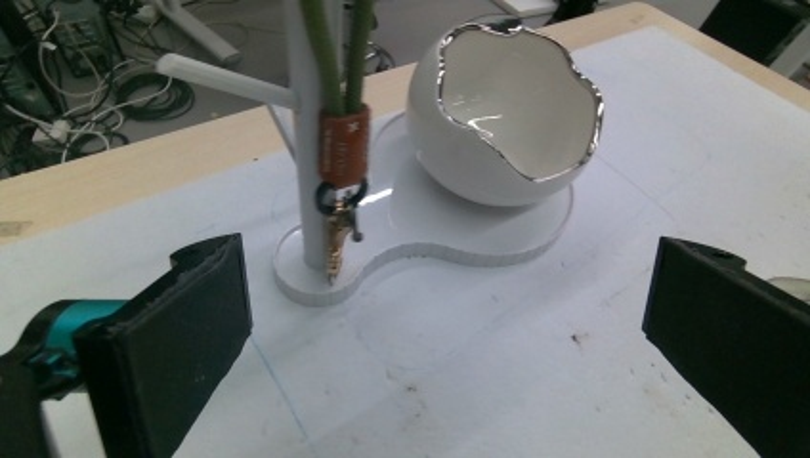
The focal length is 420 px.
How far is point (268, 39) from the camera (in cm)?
158.6
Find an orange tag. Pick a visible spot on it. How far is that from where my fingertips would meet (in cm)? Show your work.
Where the fingertips would meet: pixel (440, 256), depth ~ 11.4 cm
Orange tag: pixel (344, 128), depth ~ 16.5 cm
Ahead = object depth - fingertip depth = 16.5 - 11.4 = 5.1 cm
Right of the fingertips ~ -3.4 cm
Down from the fingertips ~ -4.7 cm
Total distance = sqrt(ahead**2 + right**2 + down**2) = sqrt(5.1**2 + (-3.4)**2 + (-4.7)**2) = 7.7 cm
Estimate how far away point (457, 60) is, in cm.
28.5
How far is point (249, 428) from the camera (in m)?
0.216
